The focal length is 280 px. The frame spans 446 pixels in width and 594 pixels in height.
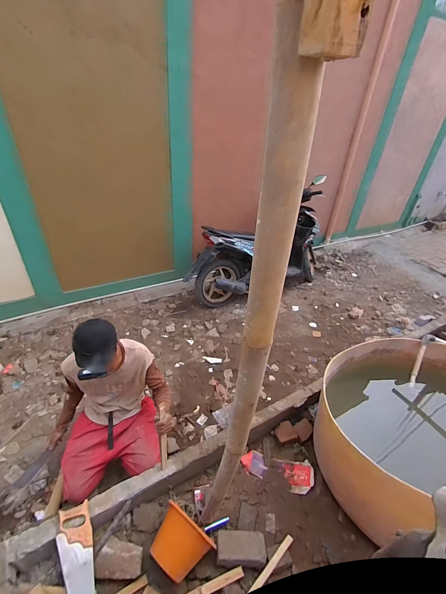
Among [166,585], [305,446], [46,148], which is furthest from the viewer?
[46,148]

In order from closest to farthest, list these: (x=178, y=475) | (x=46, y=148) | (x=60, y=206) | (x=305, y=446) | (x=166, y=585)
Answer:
(x=166, y=585), (x=178, y=475), (x=305, y=446), (x=46, y=148), (x=60, y=206)

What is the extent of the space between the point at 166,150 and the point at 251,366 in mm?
2296

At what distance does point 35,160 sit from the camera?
196.5 cm

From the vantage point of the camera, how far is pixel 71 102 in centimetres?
187.8

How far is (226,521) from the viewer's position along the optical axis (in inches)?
48.51

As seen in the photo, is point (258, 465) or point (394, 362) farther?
point (394, 362)

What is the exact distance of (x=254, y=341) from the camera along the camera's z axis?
1.775ft

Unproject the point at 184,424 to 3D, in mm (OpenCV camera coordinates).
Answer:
(-249, 822, 1818)

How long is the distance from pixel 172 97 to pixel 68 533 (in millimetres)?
2669

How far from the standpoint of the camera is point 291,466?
151.8cm

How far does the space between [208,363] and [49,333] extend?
132.9 centimetres

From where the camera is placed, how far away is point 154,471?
4.233ft

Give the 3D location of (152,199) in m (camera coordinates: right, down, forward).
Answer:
(-0.639, -0.886, 2.561)

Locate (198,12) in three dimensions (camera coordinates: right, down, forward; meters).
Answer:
(-0.167, -1.972, 1.954)

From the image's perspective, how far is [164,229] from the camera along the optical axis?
2.752 m

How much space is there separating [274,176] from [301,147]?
0.045 metres

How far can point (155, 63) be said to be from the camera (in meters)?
1.958

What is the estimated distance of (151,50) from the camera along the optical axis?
189.0 cm

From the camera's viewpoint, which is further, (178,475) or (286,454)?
(286,454)

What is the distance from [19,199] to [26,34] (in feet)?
3.145

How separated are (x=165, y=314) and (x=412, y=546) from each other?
2.313 metres

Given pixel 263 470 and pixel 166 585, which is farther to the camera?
pixel 263 470
